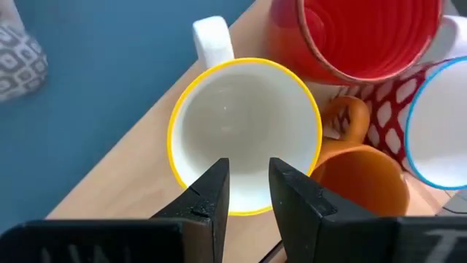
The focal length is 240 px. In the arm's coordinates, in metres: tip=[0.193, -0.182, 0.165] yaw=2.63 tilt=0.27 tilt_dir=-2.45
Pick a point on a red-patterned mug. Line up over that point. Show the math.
Red-patterned mug: pixel (431, 120)
Spot straight below the gripper: (234, 139)
Error right in the image ~ 0.127 m
Error up in the image ~ 0.021 m
Image right, in the arm's axes = (cos(yaw), sin(yaw)) = (cos(2.63), sin(2.63)) = (-0.872, 0.490)
Image up, in the arm's axes = (-sin(yaw), cos(yaw)) = (-0.490, -0.872)
Move = error right * image right + error up * image up = 0.127 * (-0.872, 0.490) + 0.021 * (-0.490, -0.872) = (-0.121, 0.044) m
New position = tip + move = (0.193, -0.182) + (-0.121, 0.044) = (0.072, -0.138) m
Distance to move = sqrt((-0.121)**2 + 0.044**2) = 0.129 m
Lined up already (within 0.02 m)? 0.129 >= 0.02, so no
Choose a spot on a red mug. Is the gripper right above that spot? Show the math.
Red mug: pixel (357, 36)
Spot straight below the gripper: (234, 139)
Error right in the image ~ 0.094 m
Error up in the image ~ 0.084 m
Image right, in the arm's axes = (cos(yaw), sin(yaw)) = (cos(2.63), sin(2.63)) = (-0.872, 0.490)
Image up, in the arm's axes = (-sin(yaw), cos(yaw)) = (-0.490, -0.872)
Move = error right * image right + error up * image up = 0.094 * (-0.872, 0.490) + 0.084 * (-0.490, -0.872) = (-0.123, -0.027) m
New position = tip + move = (0.193, -0.182) + (-0.123, -0.027) = (0.070, -0.209) m
Distance to move = sqrt((-0.123)**2 + (-0.027)**2) = 0.126 m
Lined up (within 0.02 m)? 0.126 >= 0.02, so no
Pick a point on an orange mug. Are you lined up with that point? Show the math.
Orange mug: pixel (362, 175)
Spot straight below the gripper: (234, 139)
Error right in the image ~ 0.096 m
Error up in the image ~ -0.023 m
Image right, in the arm's axes = (cos(yaw), sin(yaw)) = (cos(2.63), sin(2.63)) = (-0.872, 0.490)
Image up, in the arm's axes = (-sin(yaw), cos(yaw)) = (-0.490, -0.872)
Move = error right * image right + error up * image up = 0.096 * (-0.872, 0.490) + (-0.023) * (-0.490, -0.872) = (-0.072, 0.067) m
New position = tip + move = (0.193, -0.182) + (-0.072, 0.067) = (0.121, -0.115) m
Distance to move = sqrt((-0.072)**2 + 0.067**2) = 0.098 m
Lined up (within 0.02 m)? 0.098 >= 0.02, so no
